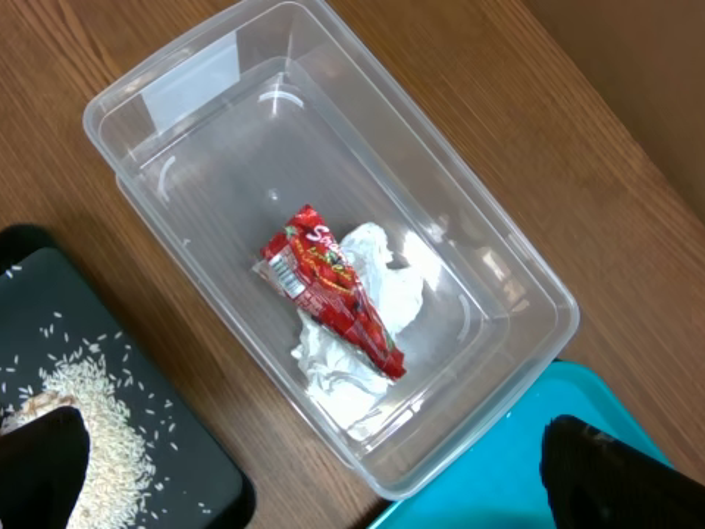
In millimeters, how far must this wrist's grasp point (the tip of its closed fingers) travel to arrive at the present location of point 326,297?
241

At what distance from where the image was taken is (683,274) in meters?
0.49

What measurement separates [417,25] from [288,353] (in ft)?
1.11

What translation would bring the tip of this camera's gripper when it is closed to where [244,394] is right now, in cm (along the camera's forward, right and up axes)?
(28.2, -7.9, -7.0)

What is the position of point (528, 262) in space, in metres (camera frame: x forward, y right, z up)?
(0.338, 0.120, 0.002)

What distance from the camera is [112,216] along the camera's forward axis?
0.38 metres

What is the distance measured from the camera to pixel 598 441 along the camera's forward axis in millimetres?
83

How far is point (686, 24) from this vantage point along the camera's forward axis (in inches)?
15.97

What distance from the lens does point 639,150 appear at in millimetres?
499

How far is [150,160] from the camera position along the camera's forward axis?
38.2cm

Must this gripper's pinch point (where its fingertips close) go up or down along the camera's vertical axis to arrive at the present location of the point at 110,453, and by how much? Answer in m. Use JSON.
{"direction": "down", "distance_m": 0.108}

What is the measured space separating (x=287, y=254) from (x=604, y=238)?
31.8 centimetres

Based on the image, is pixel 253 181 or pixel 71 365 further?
pixel 253 181

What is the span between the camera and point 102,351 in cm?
35.4

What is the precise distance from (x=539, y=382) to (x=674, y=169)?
258 mm

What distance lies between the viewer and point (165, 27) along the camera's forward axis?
413 mm

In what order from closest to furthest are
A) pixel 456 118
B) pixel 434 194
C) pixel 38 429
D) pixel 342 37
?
1. pixel 38 429
2. pixel 342 37
3. pixel 434 194
4. pixel 456 118

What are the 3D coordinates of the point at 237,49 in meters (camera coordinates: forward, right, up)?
(0.347, -0.086, 0.159)

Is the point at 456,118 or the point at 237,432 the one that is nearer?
the point at 237,432

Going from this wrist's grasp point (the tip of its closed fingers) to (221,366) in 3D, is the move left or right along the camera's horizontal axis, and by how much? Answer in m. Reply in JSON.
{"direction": "left", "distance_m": 0.098}

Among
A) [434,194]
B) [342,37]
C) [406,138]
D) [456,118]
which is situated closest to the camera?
[342,37]

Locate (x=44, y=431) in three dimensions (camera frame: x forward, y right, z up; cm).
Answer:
(7.7, -5.3, -2.9)

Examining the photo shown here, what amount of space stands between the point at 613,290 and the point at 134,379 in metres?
0.43

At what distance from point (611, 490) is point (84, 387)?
369mm

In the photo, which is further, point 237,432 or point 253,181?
point 253,181

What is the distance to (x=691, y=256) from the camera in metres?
0.49

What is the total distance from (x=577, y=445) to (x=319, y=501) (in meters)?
0.34
